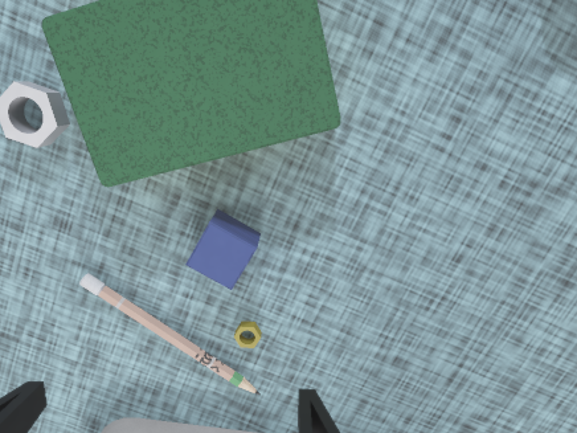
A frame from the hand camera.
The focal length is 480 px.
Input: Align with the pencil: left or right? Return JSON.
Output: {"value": "left"}
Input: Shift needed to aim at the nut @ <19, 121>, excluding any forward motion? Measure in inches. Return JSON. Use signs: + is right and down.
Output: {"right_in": -3.9, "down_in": -2.4}
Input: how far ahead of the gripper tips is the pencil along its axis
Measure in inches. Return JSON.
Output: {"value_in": 5.1}
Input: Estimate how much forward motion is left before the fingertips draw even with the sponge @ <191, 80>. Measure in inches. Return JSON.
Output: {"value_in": 3.9}
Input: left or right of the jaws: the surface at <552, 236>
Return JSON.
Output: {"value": "right"}
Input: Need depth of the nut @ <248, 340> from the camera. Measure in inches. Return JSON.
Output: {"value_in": 10.4}
